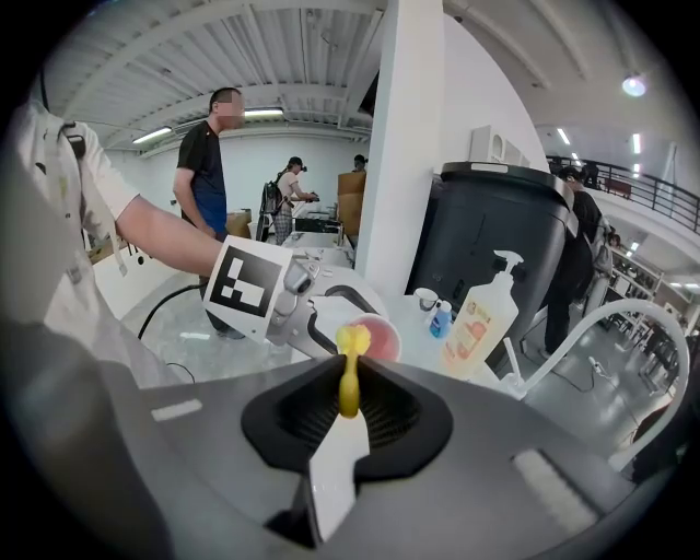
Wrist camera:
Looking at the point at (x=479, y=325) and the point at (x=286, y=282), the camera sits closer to the point at (x=286, y=282).
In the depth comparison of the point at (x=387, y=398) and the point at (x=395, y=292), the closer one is the point at (x=387, y=398).
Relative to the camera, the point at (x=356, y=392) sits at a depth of 9.4 centimetres.
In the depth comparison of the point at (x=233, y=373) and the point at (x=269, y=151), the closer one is the point at (x=233, y=373).
